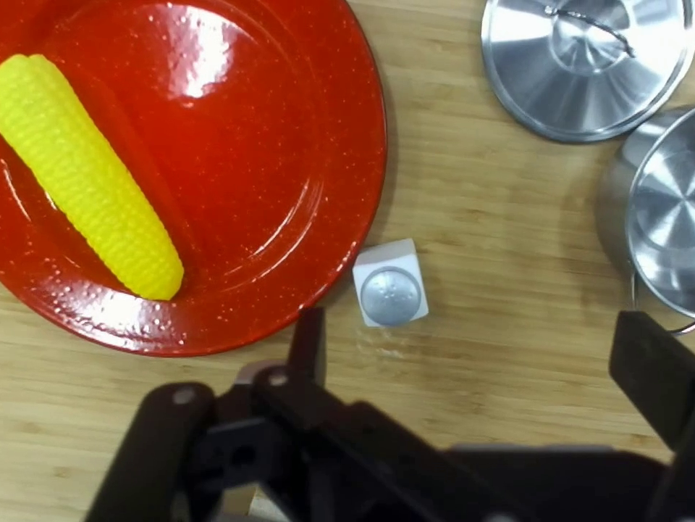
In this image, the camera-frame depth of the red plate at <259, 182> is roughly 33 cm.
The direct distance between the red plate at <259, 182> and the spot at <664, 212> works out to 24 cm.
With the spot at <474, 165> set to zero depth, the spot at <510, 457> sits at -23 cm.
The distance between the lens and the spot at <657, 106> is 30 cm.
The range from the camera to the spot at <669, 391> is 13 cm.
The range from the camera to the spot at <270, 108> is 32 cm.
